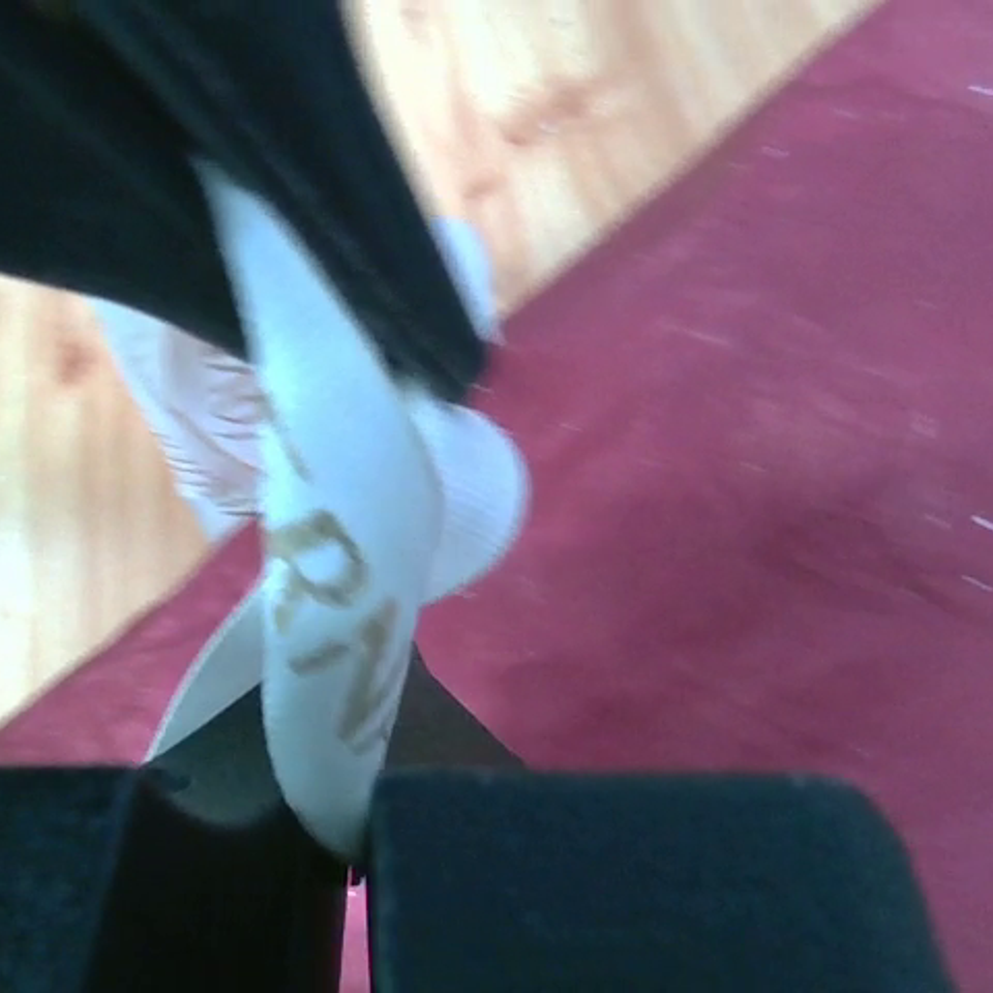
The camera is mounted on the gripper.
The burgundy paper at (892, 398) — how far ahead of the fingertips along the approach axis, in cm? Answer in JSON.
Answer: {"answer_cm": 3.5}
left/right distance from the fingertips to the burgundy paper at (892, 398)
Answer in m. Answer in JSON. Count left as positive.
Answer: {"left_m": -0.094}
